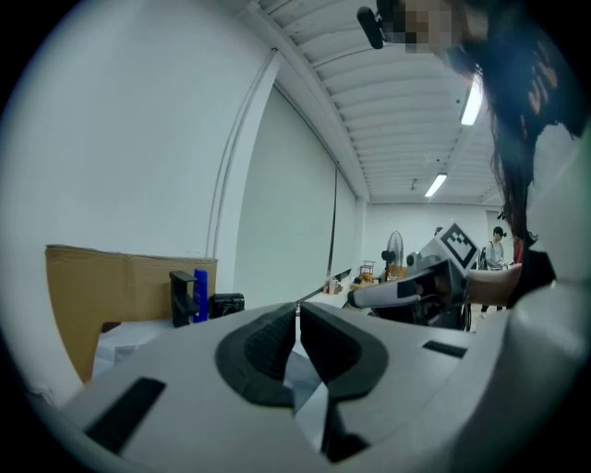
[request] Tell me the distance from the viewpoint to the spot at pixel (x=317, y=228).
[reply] approximately 171.7 centimeters
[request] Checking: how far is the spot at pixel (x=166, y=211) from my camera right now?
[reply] approximately 36.1 centimeters
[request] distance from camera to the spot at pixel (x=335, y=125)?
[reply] approximately 151.9 centimeters
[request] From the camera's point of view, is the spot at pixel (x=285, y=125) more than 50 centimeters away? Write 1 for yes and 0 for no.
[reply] 1
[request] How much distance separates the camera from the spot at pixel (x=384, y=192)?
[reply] approximately 372.0 centimeters
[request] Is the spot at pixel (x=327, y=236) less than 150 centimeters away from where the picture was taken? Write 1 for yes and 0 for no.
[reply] 0
